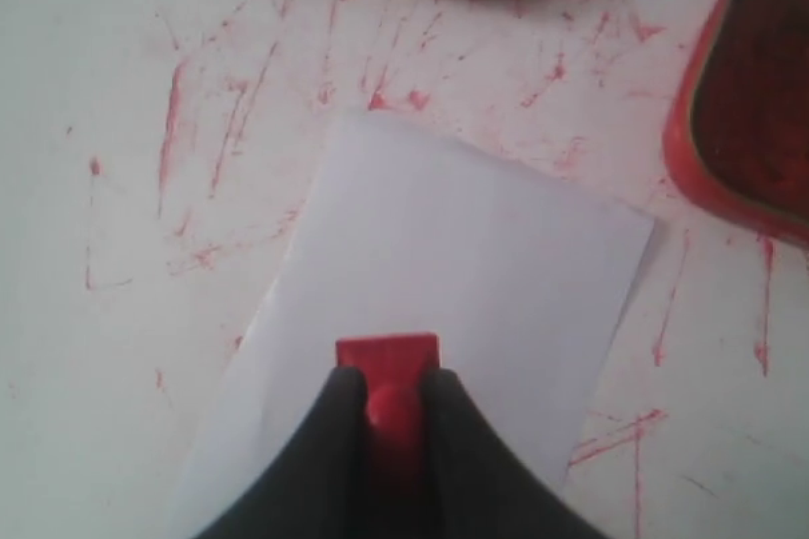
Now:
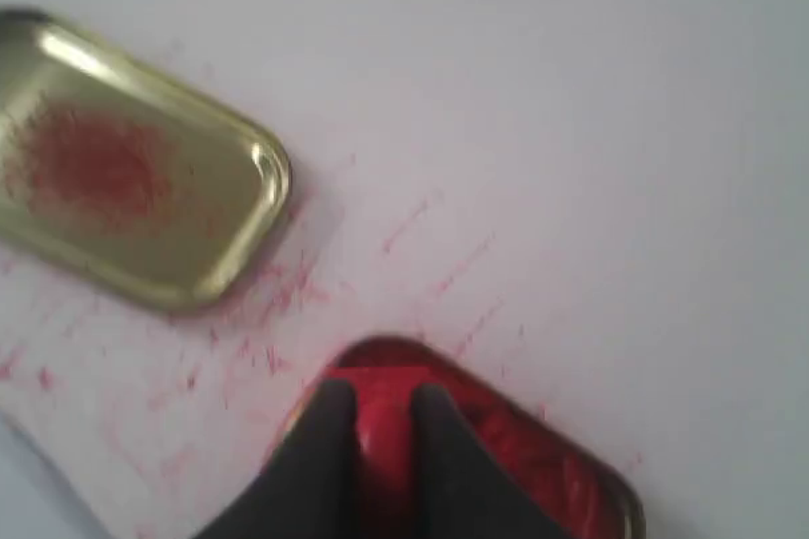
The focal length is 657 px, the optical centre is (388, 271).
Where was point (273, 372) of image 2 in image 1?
[643, 41]
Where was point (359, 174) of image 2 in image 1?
out of view
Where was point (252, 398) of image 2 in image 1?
[629, 73]
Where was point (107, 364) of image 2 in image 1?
[469, 72]
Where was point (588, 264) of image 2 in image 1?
out of view
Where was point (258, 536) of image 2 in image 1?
on the gripper
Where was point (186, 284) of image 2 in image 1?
out of view
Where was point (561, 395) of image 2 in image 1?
out of view
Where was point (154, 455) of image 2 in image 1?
[542, 149]
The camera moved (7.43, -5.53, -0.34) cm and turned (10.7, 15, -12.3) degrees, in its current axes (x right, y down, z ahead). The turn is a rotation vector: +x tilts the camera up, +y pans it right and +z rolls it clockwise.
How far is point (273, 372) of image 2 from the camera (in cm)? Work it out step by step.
In image 1: (643, 41)
Lens distortion: small
Without the rotation = (643, 41) rotated by (-10.7, -15, 12.3) degrees = (480, 217)
Parallax in x = 480 − 273 = 207 px
Pixels from centre = 480 − 388 = 92 px
Depth = (focal length × move right − pixels from centre × move ahead) ÷ parallax = (657 × 7.43 − 92 × (-0.34)) ÷ 207 = (4881.51 − (-31.28)) ÷ 207 = 4912.79 ÷ 207 = 23.7 cm
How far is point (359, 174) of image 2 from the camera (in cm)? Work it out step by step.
In image 1: out of view, so can't triangulate
Estimated depth ≈ 27.4 cm
